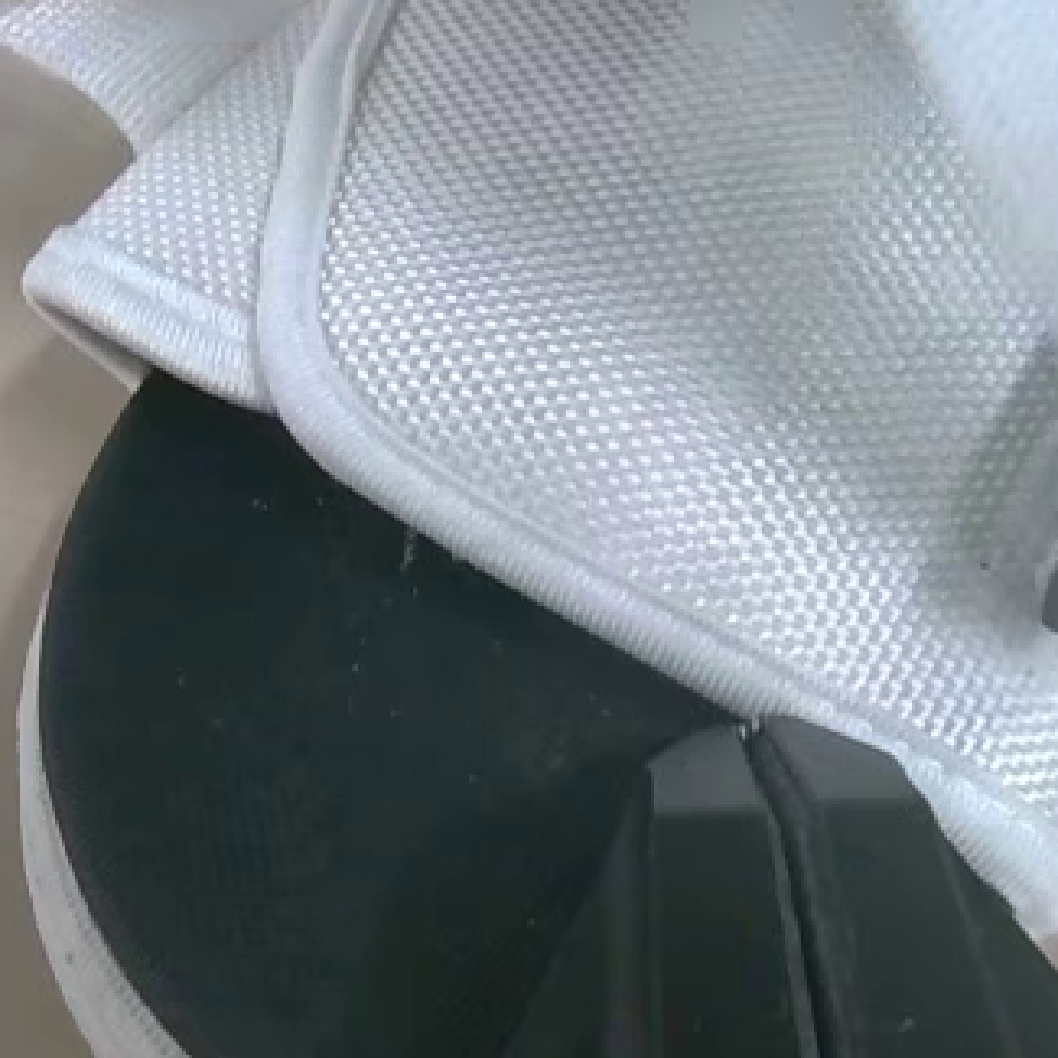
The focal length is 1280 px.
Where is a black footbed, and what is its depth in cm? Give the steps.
Location: (346, 766)
Endpoints: (166, 1028), (468, 569)
Span in pixels = √((468 - 166)² + (1028 - 569)²) = 549 px
Physical span ≈ 4.3 cm
Distance from the camera = focal length × physical span / span in pixels = 1280 × 4.3 / 549 = 10.0 cm
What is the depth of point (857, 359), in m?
0.109
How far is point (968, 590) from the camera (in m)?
0.106
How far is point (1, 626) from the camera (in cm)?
13.6
